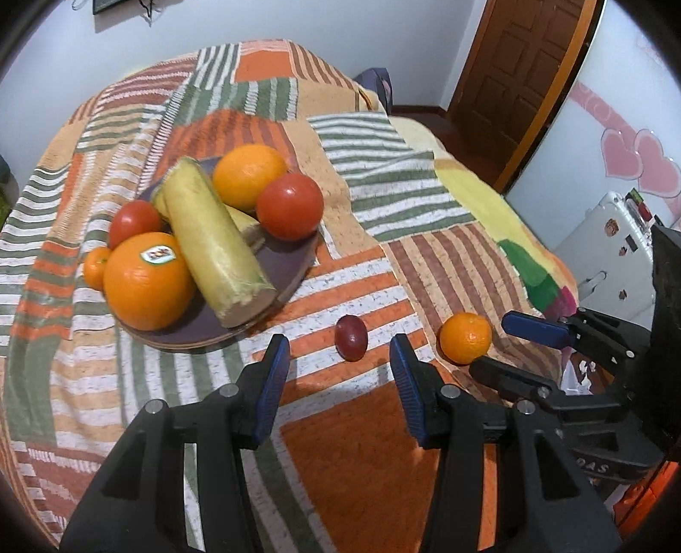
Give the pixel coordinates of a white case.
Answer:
(606,255)

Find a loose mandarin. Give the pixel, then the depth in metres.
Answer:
[465,338], 0.152 metres

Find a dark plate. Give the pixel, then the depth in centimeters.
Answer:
(283, 265), 18.0 centimeters

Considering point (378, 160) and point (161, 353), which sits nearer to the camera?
point (161, 353)

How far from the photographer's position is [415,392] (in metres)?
0.08

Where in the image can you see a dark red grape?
(351, 343)

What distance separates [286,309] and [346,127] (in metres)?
0.26

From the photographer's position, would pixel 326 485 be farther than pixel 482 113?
No

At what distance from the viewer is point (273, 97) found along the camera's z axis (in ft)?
1.11

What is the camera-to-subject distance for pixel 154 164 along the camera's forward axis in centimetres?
23.6

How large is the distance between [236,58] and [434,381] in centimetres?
64.8

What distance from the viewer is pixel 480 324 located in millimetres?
155

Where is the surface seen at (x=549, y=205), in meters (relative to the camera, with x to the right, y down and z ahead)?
(0.932, -0.314, 0.867)

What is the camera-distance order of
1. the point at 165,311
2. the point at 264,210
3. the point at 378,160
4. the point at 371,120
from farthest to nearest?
the point at 371,120 > the point at 378,160 > the point at 264,210 > the point at 165,311

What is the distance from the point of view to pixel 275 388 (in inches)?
3.55

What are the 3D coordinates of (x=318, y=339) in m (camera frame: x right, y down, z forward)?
(-0.014, 0.039, 0.160)

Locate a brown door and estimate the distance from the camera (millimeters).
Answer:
[521, 83], 1059 millimeters

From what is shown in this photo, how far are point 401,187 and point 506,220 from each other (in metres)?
0.17

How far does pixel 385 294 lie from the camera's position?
185 millimetres

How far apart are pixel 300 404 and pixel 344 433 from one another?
1.20 inches

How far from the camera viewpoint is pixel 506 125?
52.64 inches

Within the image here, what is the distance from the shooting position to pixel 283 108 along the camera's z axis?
347 millimetres
